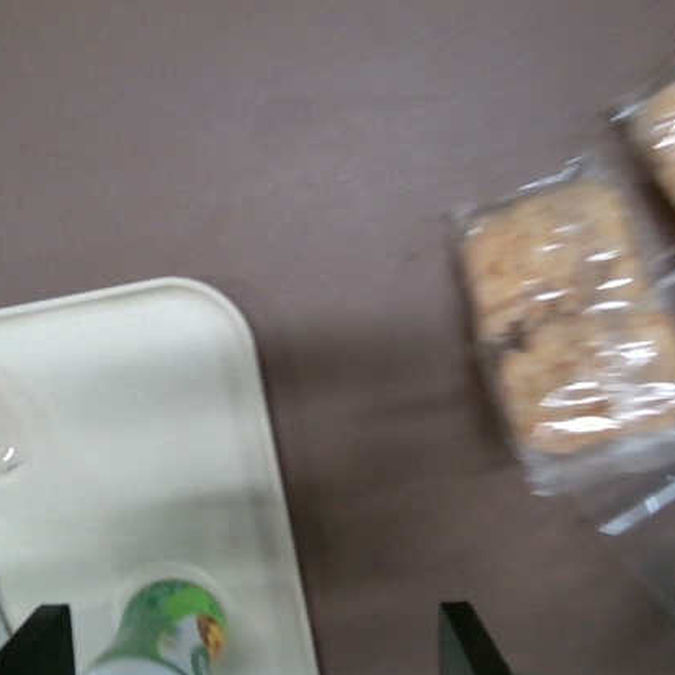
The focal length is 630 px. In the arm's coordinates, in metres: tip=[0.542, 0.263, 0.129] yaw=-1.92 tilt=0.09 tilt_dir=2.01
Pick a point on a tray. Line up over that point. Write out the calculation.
Tray: pixel (98, 360)
Where the gripper would land: (301, 450)
Error right in the picture ≈ -0.091 m
Error up in the picture ≈ 0.043 m
Picture right, in the arm's axes = (cos(yaw), sin(yaw)) = (cos(-1.92), sin(-1.92)) = (-0.342, -0.940)
Picture up, in the arm's axes = (-sin(yaw), cos(yaw)) = (0.940, -0.342)
Move = error right · picture right + error up · picture up = -0.091 · (-0.342, -0.940) + 0.043 · (0.940, -0.342) = (0.072, 0.071) m
Goal = tip + move = (0.542, 0.263) + (0.072, 0.071) = (0.614, 0.334) m
Length of the move = √(0.072² + 0.071²) = 0.101 m
Lined up before moving (within 0.02 m)? 0.101 ≥ 0.02, so no
